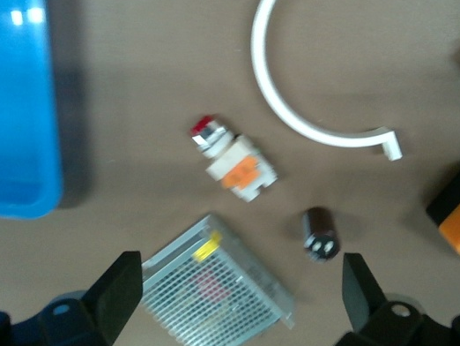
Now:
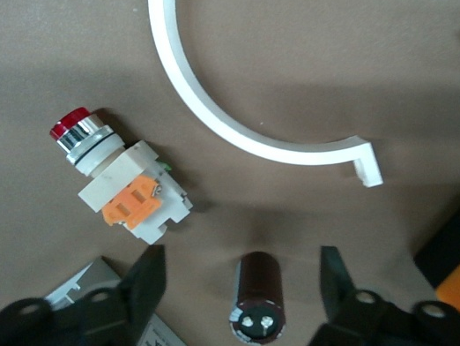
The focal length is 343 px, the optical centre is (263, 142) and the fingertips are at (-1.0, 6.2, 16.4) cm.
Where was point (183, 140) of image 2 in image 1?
[268, 133]
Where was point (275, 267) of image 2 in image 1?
[330, 215]
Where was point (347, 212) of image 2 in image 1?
[378, 178]
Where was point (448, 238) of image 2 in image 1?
[448, 194]
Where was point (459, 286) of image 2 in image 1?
[452, 222]
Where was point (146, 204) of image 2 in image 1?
[250, 174]
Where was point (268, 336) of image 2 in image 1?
[329, 256]
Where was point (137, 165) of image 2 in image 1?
[246, 150]
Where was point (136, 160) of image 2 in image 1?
[244, 146]
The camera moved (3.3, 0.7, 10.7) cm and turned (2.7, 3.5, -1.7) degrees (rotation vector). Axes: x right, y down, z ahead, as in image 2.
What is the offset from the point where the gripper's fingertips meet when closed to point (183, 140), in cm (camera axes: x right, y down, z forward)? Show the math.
Match in image 1: (268, 133)
Lens distortion: small
Corrected for the turn = (268, 133) rotated by (-2.7, -3.5, 1.7) degrees = (247, 149)
Shift in x = 247 - 183 = 64 px
Pixels from centre = 247 - 263 = -16 px
Depth = (focal length × move right - pixels from centre × move ahead) / shift = (343 × 3.3 - (-16) × 10.7) / 64 = (1131.9 - (-171.2)) / 64 = 1303.1 / 64 = 20.4 cm
Right of the camera = (x - centre x) × depth / focal length = (183 - 263) × 20.4 / 343 = -4.8 cm
Down from the camera = (y - centre y) × depth / focal length = (140 - 142) × 20.4 / 343 = -0.1 cm
From the fingertips = (right, down, depth) - fingertips = (-4.8, -0.1, 20.4) - (-1.0, 6.2, 16.4) = (-3.8, -6.3, 4.0) cm
Between the fingers? no
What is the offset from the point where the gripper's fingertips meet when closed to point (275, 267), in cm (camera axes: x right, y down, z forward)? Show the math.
Match in image 1: (330, 215)
Lens distortion: small
Corrected for the turn = (330, 215) rotated by (-2.7, -3.5, 1.7) degrees = (307, 233)
Shift in y = 233 - 267 = -34 px
Pixels from centre = 233 - 142 = 91 px
Depth = (focal length × move down - pixels from centre × move ahead) / shift = (343 × 0.7 - 91 × 10.7) / (-34) = (240.1 - 973.7) / (-34) = -733.6 / (-34) = 21.6 cm
Right of the camera = (x - centre x) × depth / focal length = (275 - 263) × 21.6 / 343 = 0.8 cm
Down from the camera = (y - centre y) × depth / focal length = (267 - 142) × 21.6 / 343 = 7.9 cm
From the fingertips = (right, down, depth) - fingertips = (0.8, 7.9, 21.6) - (-1.0, 6.2, 16.4) = (1.8, 1.7, 5.2) cm
Between the fingers? no
